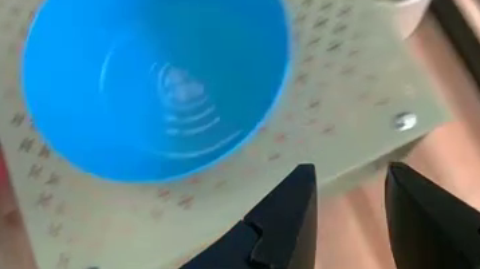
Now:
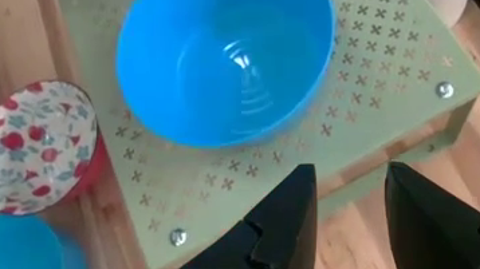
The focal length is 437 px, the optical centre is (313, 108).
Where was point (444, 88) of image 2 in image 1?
[403, 120]
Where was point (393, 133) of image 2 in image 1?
[347, 164]
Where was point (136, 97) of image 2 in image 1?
[43, 113]
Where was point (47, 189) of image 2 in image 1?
out of view
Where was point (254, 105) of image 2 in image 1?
[190, 124]
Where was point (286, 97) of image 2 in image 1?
[228, 117]
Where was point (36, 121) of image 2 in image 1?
out of view
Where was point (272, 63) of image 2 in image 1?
[215, 78]
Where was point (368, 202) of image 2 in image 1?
hidden
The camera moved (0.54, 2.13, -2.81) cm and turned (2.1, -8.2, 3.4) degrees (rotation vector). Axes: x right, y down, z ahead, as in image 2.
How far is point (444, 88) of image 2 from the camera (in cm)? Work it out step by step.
Same point in image 1: (403, 120)
Lens distortion: small
Corrected for the turn = (403, 120) rotated by (-2.1, 8.2, -3.4) degrees = (472, 129)
Shift in y = 129 − 88 = 41 px
Pixels from centre = 129 − 108 = 21 px
Depth = (focal length × move down − pixels from centre × move ahead) ÷ shift = (437 × 2.13 − 21 × (-2.81)) ÷ 41 = (930.81 − (-59.01)) ÷ 41 = 989.82 ÷ 41 = 24.1 cm
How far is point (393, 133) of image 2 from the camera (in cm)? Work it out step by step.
Same point in image 1: (347, 164)
Lens distortion: small
Corrected for the turn = (347, 164) rotated by (-2.1, 8.2, -3.4) degrees = (415, 178)
Shift in y = 178 − 133 = 45 px
Pixels from centre = 178 − 108 = 70 px
Depth = (focal length × move down − pixels from centre × move ahead) ÷ shift = (437 × 2.13 − 70 × (-2.81)) ÷ 45 = (930.81 − (-196.7)) ÷ 45 = 1127.51 ÷ 45 = 25.1 cm
